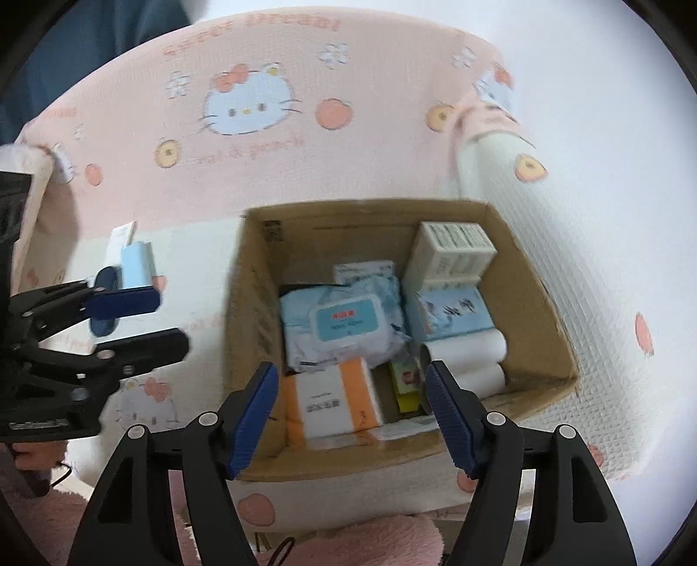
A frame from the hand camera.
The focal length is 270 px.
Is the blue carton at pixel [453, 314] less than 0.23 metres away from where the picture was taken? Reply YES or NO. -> NO
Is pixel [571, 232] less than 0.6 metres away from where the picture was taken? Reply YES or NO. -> YES
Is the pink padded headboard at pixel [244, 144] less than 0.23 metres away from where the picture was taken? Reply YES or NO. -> NO
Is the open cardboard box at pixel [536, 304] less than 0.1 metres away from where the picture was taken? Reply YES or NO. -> NO
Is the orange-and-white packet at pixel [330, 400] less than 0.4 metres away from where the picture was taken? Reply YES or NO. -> YES
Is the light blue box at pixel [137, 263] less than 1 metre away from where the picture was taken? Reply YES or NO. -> YES
